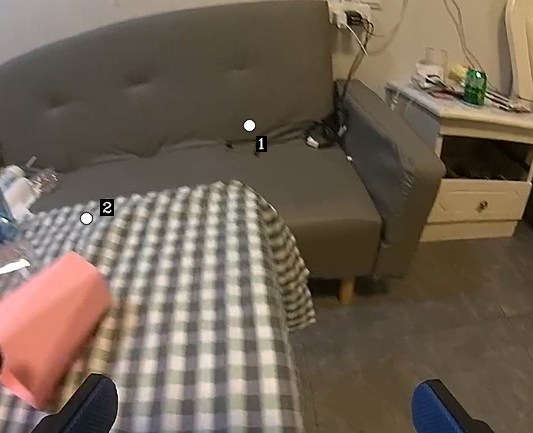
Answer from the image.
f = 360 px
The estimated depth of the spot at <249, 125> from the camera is 1.063 metres.
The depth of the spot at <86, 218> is 0.356 metres.
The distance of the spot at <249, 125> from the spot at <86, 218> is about 0.773 metres.
